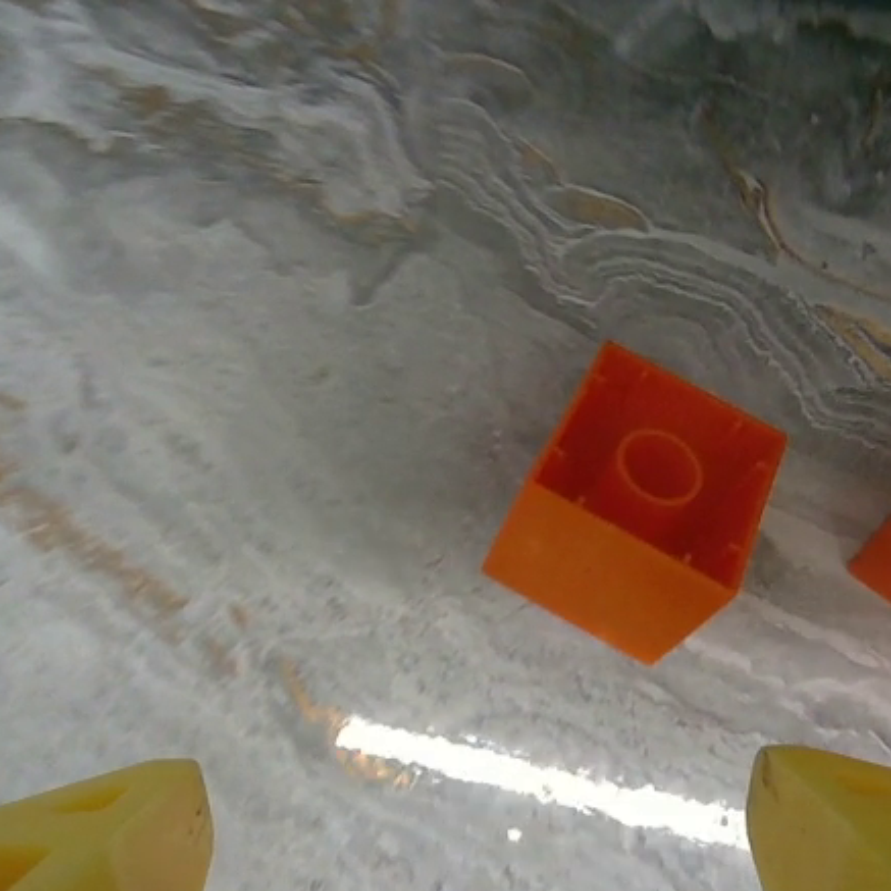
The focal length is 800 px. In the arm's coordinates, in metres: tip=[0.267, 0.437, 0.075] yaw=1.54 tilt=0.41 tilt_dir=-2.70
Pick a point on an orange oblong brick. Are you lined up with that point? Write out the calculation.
Orange oblong brick: at (626, 535)
Spot straight below the gripper: (530, 668)
Offset right in the picture ≈ 0.017 m
Offset up in the picture ≈ 0.029 m
Picture right, in the arm's axes = (cos(yaw), sin(yaw)) = (cos(1.54), sin(1.54)) = (0.031, 1.000)
Picture up, in the arm's axes = (-sin(yaw), cos(yaw)) = (-1.000, 0.031)
Move = offset right · picture right + offset up · picture up = 0.017 · (0.031, 1.000) + 0.029 · (-1.000, 0.031) = (-0.028, 0.018) m
Goal = tip + move = (0.267, 0.437) + (-0.028, 0.018) = (0.239, 0.455) m
Distance to move = √((-0.028)² + 0.018²) = 0.033 m
Lined up (within 0.02 m)? 0.033 ≥ 0.02, so no
